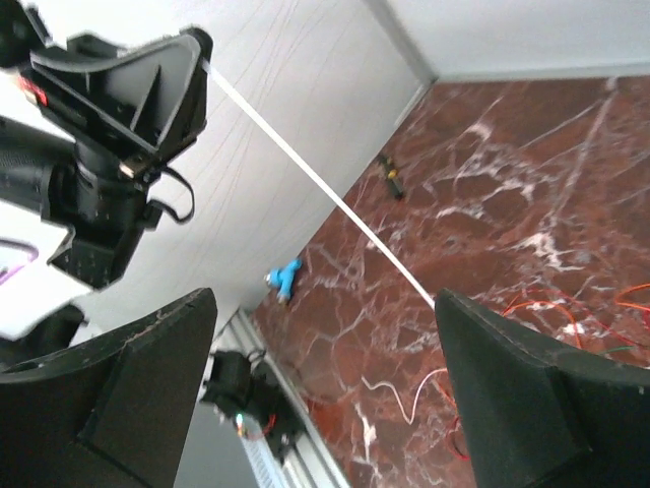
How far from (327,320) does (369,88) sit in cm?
54.4

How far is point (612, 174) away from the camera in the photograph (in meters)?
0.511

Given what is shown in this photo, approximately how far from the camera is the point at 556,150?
0.592m

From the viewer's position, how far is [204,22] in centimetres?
73.1

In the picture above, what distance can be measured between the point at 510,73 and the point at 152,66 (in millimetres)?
728

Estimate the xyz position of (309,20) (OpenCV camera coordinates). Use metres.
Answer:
(-0.038, -0.465, 0.812)

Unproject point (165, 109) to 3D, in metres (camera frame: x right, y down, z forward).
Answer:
(-0.106, -0.090, 0.258)

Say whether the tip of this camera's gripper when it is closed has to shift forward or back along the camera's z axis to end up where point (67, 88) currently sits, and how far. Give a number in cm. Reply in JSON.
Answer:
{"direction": "forward", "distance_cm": 10.4}

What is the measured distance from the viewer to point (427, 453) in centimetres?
47.4

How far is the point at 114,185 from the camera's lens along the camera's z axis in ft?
1.031

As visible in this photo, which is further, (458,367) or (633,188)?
(633,188)

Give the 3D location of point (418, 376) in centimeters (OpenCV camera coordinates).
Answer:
(12.4, 17.5, 53.9)

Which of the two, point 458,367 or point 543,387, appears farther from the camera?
point 458,367

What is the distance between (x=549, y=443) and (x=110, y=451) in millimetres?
84

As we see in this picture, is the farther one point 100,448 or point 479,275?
point 479,275

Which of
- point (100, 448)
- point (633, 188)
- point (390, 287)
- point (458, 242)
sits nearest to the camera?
point (100, 448)

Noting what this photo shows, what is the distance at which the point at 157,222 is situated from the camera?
0.394m

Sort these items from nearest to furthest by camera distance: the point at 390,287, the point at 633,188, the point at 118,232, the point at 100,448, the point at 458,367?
1. the point at 100,448
2. the point at 458,367
3. the point at 118,232
4. the point at 633,188
5. the point at 390,287

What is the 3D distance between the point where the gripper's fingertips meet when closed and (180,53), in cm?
17.7

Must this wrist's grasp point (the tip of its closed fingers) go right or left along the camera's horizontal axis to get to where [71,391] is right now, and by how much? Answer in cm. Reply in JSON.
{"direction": "left", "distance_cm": 3.7}

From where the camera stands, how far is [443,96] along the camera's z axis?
87.6 centimetres

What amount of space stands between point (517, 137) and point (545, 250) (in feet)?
0.781

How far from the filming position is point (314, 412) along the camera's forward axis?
62.8cm

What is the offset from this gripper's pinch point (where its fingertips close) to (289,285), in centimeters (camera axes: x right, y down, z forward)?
(-7.4, 6.2, 69.9)

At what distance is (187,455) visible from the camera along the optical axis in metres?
0.772

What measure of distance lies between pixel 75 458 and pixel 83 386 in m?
0.012

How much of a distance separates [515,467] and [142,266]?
2.787ft
